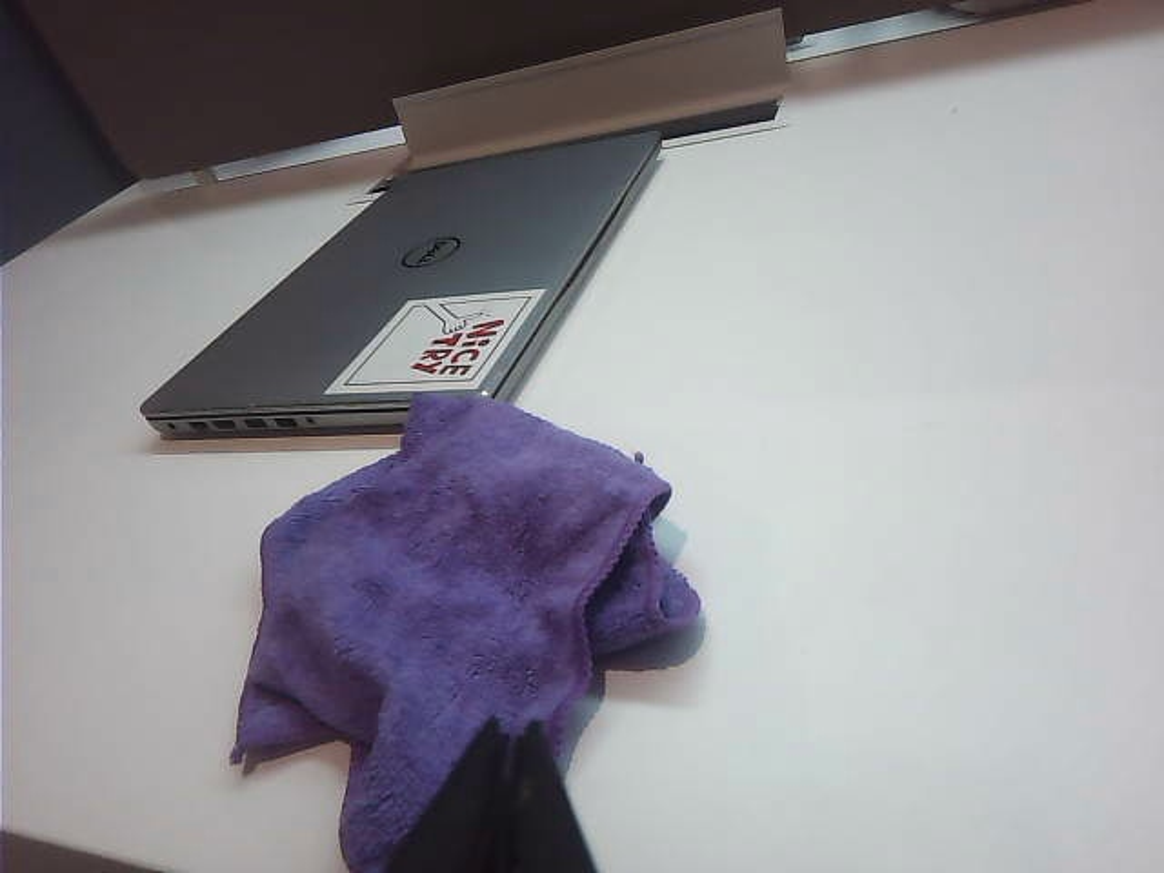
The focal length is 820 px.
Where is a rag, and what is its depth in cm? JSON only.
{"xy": [457, 582], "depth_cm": 27.8}
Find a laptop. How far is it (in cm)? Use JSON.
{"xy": [421, 293], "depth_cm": 48.9}
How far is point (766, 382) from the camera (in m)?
0.36
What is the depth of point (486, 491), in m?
0.29
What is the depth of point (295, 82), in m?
0.88
